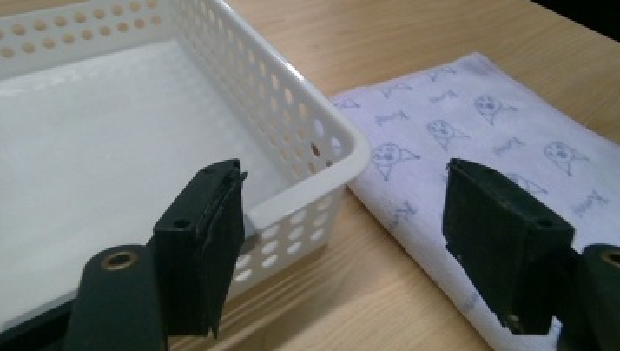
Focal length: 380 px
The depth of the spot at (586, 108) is 330 mm.
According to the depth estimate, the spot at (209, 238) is 74 mm from the camera.
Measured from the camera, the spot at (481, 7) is 450 mm away.
